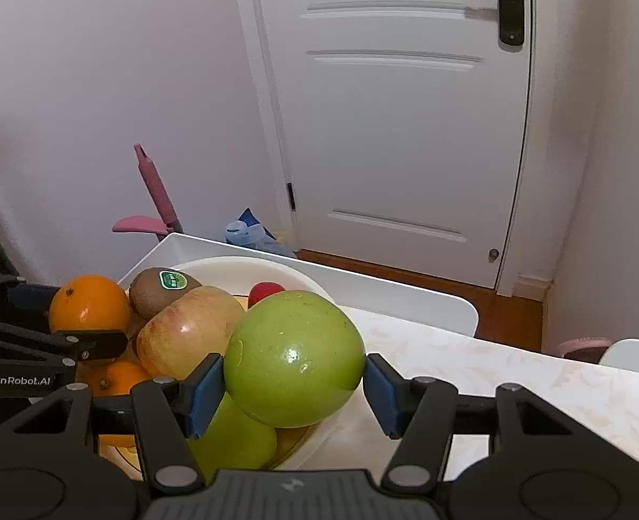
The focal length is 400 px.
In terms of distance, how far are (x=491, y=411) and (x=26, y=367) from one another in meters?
0.18

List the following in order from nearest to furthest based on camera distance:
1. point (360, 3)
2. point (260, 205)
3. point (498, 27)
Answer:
point (498, 27), point (360, 3), point (260, 205)

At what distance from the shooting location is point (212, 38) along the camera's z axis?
943 mm

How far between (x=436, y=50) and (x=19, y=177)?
99.4 centimetres

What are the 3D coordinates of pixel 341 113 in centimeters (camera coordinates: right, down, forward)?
(6.9, -43.7, 113.0)

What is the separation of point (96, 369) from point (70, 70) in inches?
26.96

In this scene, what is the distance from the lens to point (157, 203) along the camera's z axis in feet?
1.57

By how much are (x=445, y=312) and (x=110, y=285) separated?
228 mm

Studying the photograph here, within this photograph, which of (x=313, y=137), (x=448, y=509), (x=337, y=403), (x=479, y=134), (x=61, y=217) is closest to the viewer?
(x=448, y=509)

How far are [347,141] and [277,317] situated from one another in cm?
112.7

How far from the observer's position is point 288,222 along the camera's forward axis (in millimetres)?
1484

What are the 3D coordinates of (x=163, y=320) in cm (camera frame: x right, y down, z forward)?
(-8.8, 3.4, 21.1)

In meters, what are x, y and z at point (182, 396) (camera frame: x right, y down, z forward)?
(-0.036, 0.036, 0.097)

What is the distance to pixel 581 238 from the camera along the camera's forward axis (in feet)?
2.92

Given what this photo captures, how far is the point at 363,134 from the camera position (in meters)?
1.15

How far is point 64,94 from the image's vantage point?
605 millimetres

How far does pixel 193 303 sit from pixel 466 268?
1.23 metres

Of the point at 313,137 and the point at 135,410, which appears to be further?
the point at 313,137

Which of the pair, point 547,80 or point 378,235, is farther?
point 378,235

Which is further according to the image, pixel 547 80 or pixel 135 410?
pixel 547 80

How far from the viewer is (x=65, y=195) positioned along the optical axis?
2.195ft

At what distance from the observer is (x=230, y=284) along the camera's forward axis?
12.34 inches

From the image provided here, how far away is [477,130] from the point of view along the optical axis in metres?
0.99
